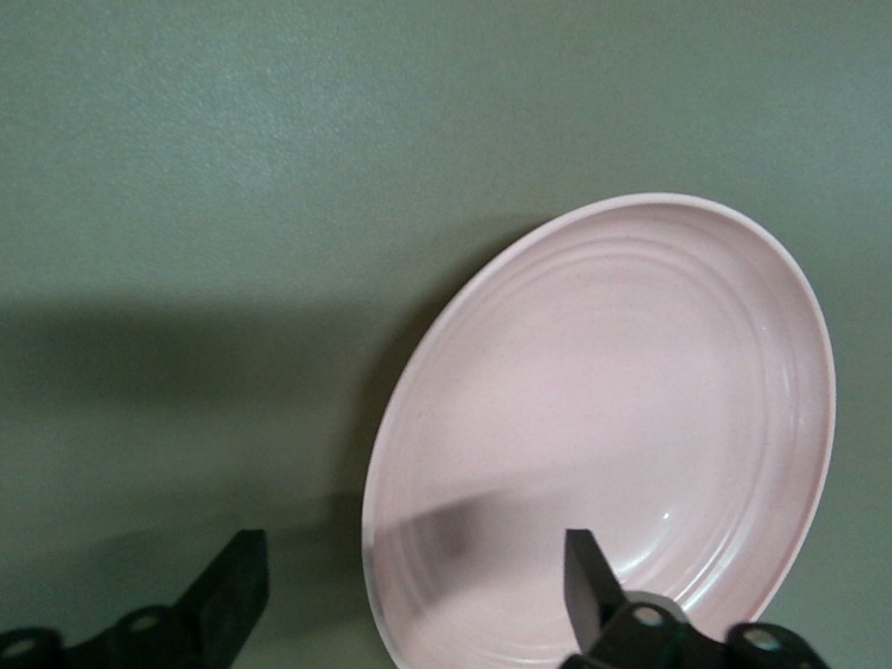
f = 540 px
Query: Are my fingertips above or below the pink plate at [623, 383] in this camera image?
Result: below
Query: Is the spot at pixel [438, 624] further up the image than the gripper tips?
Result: no
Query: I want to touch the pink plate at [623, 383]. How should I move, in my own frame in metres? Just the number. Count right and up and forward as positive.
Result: (+0.075, +0.043, +0.041)
